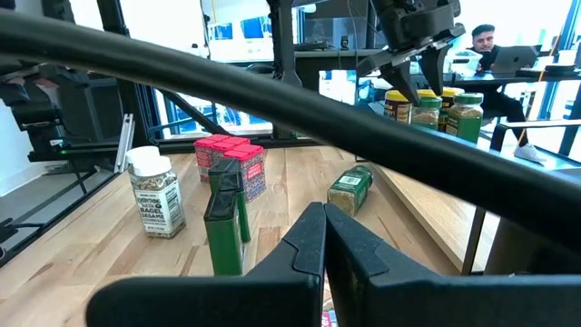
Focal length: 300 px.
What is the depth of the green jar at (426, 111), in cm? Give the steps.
True size: about 4.6 cm
Endpoints: (412, 109), (438, 114)
Size in the image = sqrt((438 - 412)^2 + (114 - 109)^2) = 26 px
Distance = focal length * true size / size in the image = 300 * 4.6 / 26 = 53.1 cm
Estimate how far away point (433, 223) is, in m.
0.360
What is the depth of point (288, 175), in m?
0.589
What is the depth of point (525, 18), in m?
2.424
